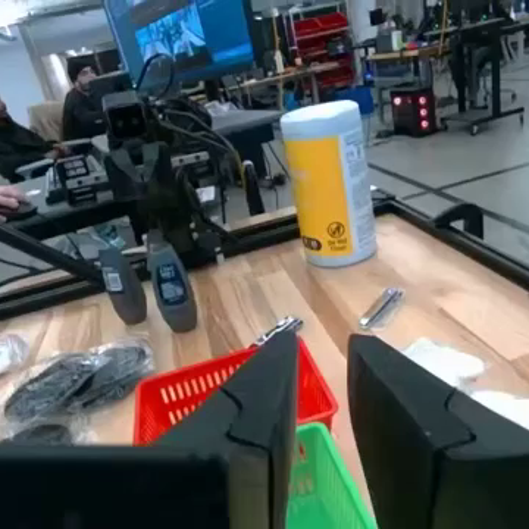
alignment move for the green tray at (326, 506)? Translate 24 millimeters right and 215 millimeters down.
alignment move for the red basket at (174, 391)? Translate 103 millimeters left and 199 millimeters down.
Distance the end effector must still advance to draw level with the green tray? 155 millimeters along the approach axis.
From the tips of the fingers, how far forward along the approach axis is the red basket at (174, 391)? That'd be 265 millimeters.
